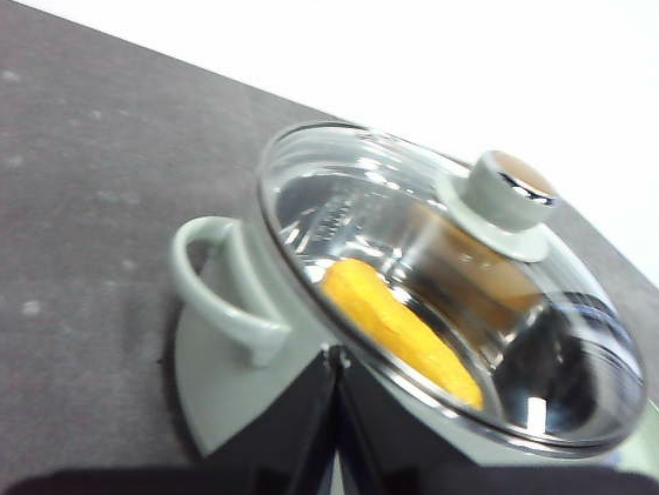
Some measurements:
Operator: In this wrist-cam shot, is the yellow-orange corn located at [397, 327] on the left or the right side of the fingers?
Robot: Confirmed: right.
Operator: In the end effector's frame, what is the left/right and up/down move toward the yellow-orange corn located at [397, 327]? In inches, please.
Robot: Shift 1.5 inches to the right and 3.2 inches down.
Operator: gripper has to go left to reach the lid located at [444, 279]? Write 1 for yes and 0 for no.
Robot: 0
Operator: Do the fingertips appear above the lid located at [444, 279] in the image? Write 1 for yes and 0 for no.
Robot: 0.
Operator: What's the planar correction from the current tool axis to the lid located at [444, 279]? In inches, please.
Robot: The in-plane displacement from the gripper axis to the lid located at [444, 279] amounts to 3.2 inches to the right and 3.3 inches down.
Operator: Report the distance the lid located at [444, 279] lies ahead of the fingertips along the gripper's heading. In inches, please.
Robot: Approx. 9.9 inches.
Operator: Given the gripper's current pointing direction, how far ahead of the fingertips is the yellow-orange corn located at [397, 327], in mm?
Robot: 172 millimetres or so.
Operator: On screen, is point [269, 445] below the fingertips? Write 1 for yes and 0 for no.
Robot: 1.
